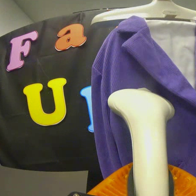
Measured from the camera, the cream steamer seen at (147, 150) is 10.6 centimeters away.
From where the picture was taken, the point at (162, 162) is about 9.5 centimeters away.
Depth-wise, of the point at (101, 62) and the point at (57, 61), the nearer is the point at (101, 62).
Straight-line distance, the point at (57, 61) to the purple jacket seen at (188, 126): 87.0 centimeters.
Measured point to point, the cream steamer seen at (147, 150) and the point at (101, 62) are 20.9 centimeters apart.
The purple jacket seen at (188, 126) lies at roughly 20.7 centimeters from the camera.
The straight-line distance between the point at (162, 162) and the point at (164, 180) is 1.9 centimeters.
